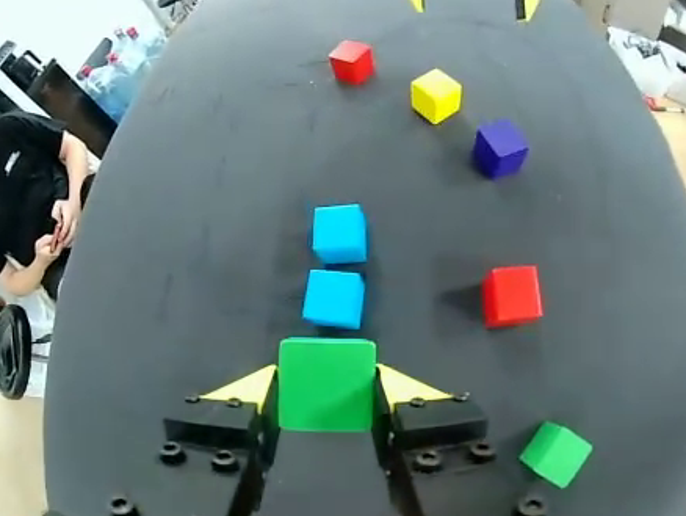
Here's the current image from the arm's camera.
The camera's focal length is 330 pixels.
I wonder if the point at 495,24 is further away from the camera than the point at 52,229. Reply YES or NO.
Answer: NO
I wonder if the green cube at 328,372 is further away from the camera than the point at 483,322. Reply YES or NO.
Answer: NO
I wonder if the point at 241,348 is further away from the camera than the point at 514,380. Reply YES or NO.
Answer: YES
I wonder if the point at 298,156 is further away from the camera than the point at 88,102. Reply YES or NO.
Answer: NO
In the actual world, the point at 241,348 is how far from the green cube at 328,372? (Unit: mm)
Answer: approximately 143 millimeters
